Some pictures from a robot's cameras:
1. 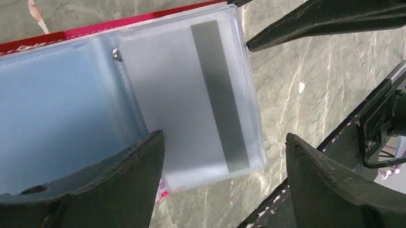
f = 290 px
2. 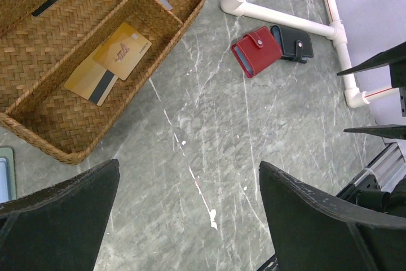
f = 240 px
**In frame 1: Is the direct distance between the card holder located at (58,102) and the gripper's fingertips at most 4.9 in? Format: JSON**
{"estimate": true}

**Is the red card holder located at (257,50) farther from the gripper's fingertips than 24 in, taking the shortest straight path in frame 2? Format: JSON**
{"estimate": false}

